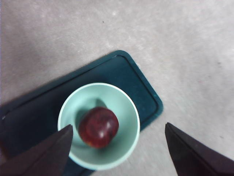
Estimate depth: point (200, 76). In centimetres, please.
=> 41.9cm.
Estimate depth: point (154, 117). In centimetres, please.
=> 33.5cm.
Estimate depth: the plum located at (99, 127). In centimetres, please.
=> 24.3cm.
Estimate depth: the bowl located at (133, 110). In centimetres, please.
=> 27.3cm.
